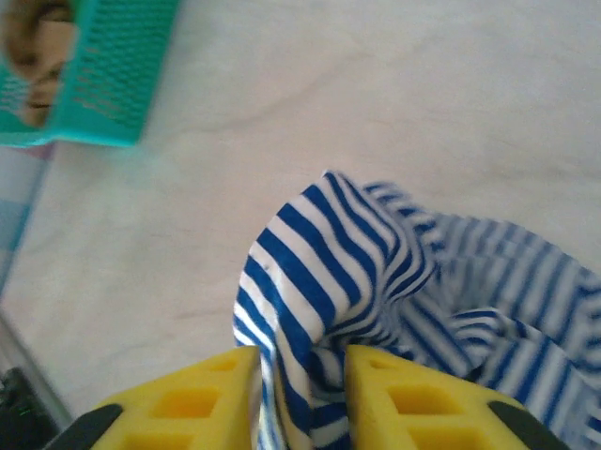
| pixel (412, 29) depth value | 270 mm |
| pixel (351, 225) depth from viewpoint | 96 mm |
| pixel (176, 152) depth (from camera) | 406 mm |
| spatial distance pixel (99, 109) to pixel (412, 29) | 322 mm |
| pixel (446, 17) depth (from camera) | 256 mm |
